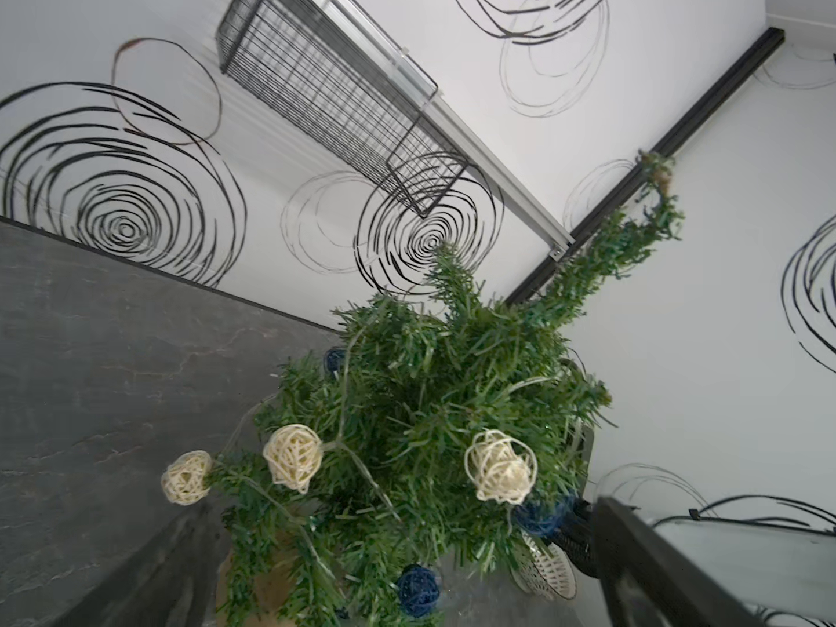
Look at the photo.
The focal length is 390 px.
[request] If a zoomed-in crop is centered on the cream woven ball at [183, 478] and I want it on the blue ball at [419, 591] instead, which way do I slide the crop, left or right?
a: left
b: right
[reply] b
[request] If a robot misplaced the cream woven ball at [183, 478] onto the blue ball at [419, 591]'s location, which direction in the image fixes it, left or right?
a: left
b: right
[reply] a
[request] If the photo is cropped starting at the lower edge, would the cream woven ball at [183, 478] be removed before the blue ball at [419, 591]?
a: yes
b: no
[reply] b
